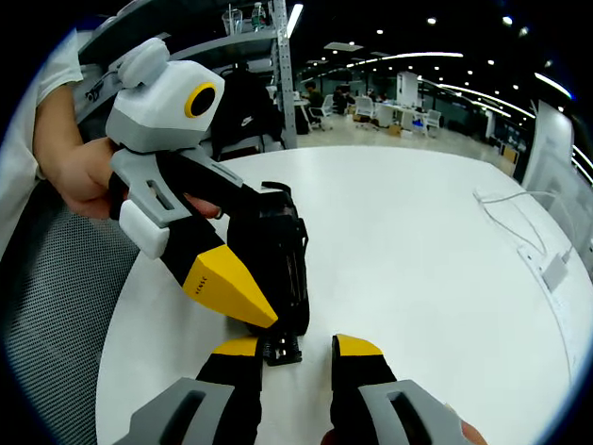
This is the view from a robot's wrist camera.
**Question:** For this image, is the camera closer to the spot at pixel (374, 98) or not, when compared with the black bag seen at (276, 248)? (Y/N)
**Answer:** N

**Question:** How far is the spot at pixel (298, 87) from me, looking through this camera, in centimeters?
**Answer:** 460.4

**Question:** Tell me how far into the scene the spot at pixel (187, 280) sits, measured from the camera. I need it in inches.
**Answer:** 3.1

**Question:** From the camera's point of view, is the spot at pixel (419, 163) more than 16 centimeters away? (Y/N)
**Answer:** Y

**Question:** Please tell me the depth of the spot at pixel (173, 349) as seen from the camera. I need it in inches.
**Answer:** 4.6

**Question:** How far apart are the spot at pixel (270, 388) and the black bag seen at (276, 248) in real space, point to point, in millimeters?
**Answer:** 97

